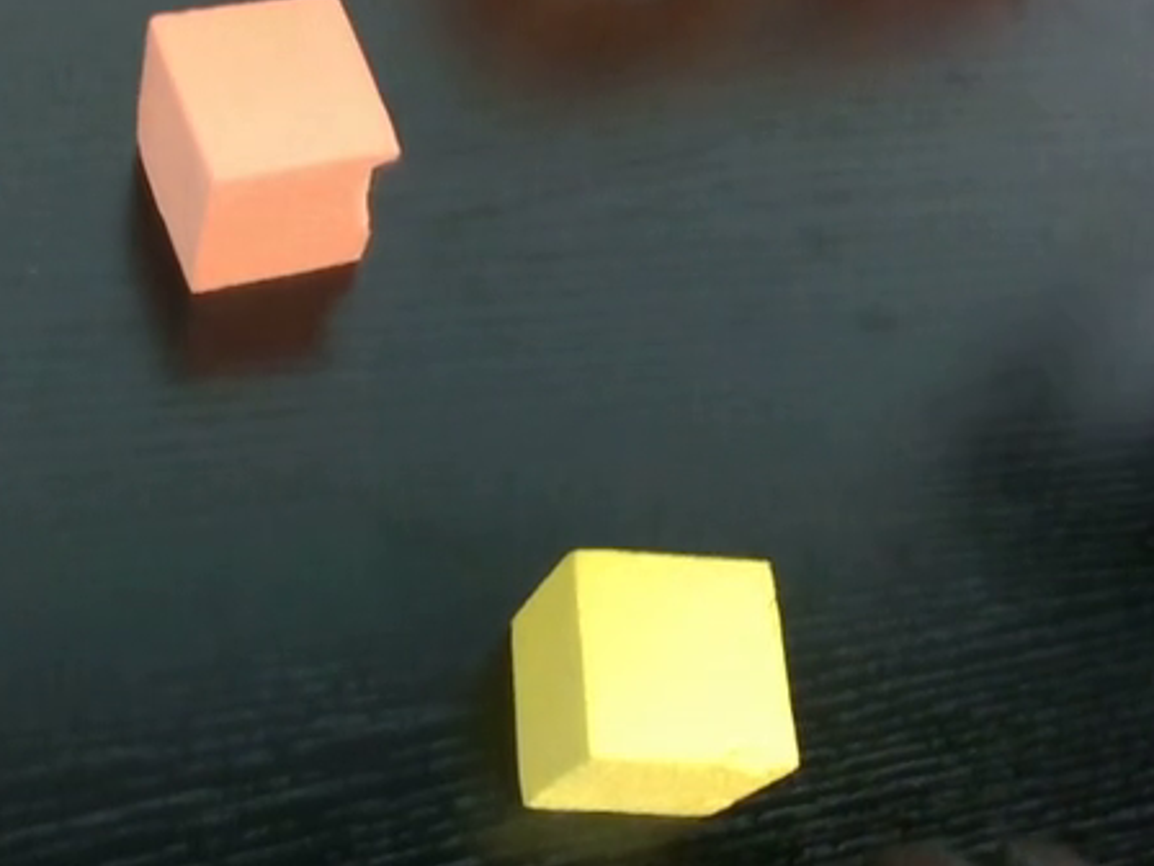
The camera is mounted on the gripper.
> Looking at the yellow cube near (x=655, y=681), how wide is it?
I'd estimate 5.0 cm.
> How far does the camera sit from the orange cube near (x=256, y=137)?
The depth is 28.5 cm.
> distance from camera to the yellow cube near (x=655, y=681)?
The yellow cube near (x=655, y=681) sits about 25.7 cm away.
